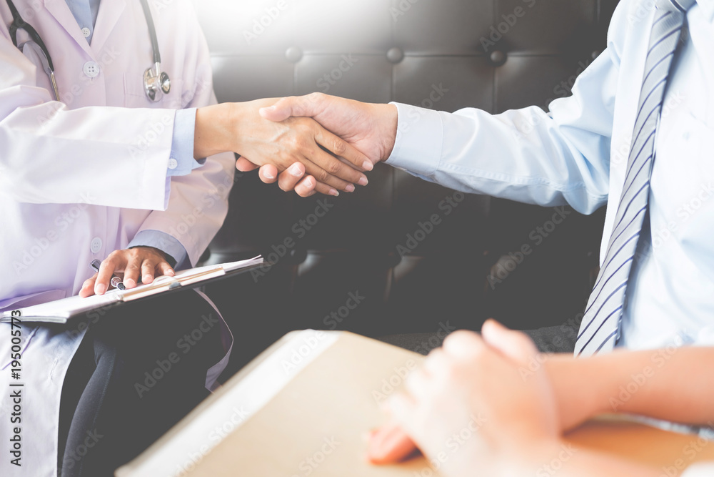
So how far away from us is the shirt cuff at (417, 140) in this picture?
26.8 in.
